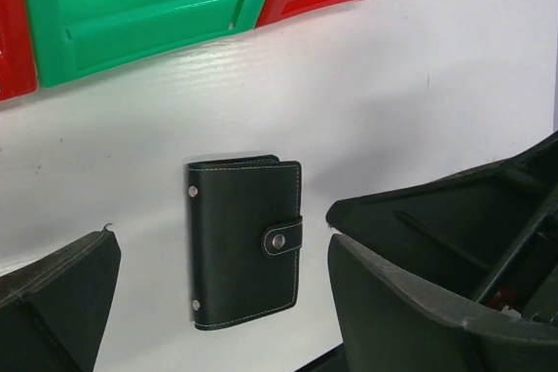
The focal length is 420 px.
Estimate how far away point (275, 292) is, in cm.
28.7
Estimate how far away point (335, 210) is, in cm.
21.6
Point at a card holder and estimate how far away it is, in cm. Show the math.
Pixel: (244, 191)
Opposite edges: (243, 158), (249, 319)
Apparent span = √((249 - 243)² + (319 - 158)²) = 161 px
Real span ≈ 10.5 cm
Distance = focal length × real span / apparent span = 420 × 10.5 / 161 = 27.4 cm
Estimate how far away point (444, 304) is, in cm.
8.3
